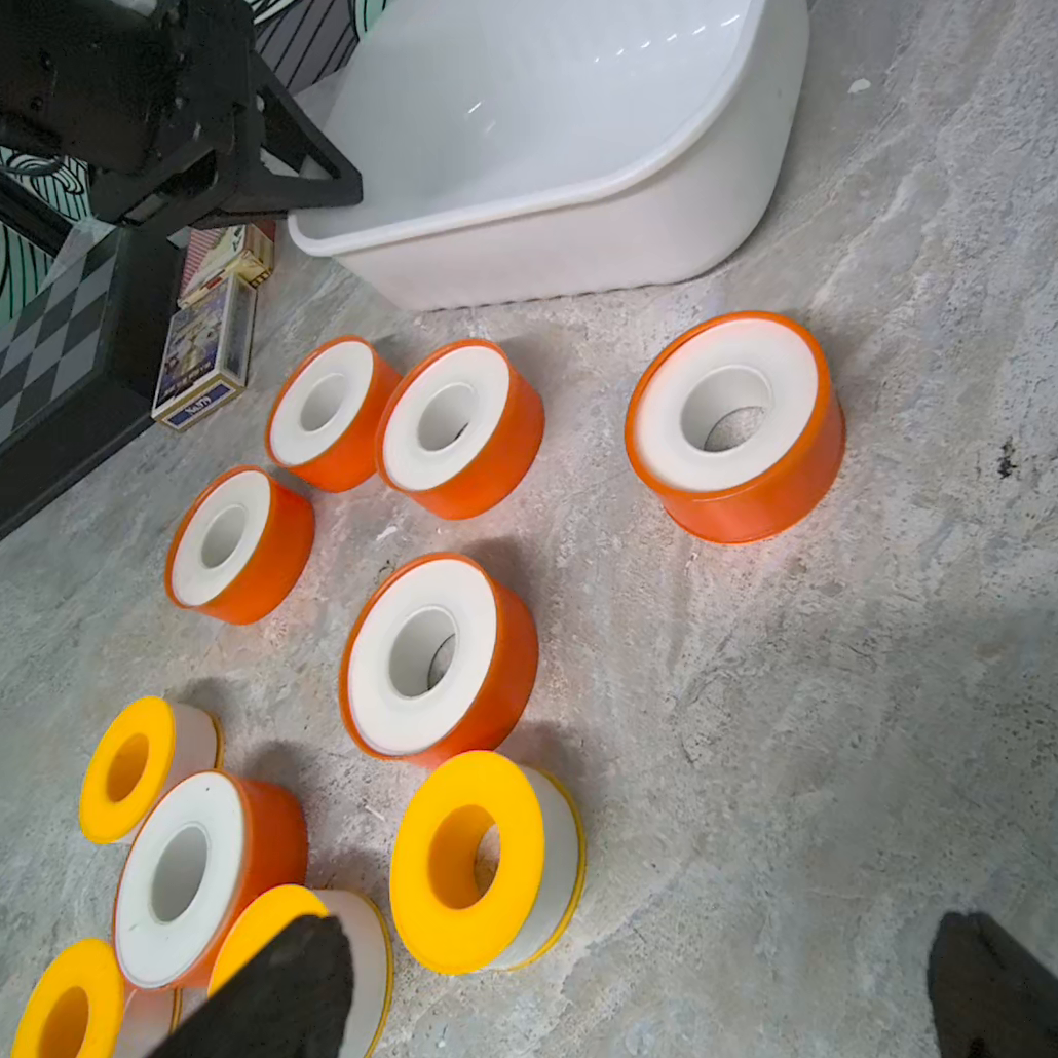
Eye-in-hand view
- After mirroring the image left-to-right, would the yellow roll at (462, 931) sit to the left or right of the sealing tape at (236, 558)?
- Left
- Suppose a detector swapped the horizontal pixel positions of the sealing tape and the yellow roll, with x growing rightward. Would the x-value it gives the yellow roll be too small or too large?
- Too small
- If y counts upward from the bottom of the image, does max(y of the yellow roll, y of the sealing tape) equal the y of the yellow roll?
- No
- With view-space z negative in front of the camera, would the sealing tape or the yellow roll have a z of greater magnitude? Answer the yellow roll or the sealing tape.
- The sealing tape
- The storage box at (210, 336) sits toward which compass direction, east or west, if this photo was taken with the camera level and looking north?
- West
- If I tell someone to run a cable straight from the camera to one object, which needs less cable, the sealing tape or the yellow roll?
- The yellow roll
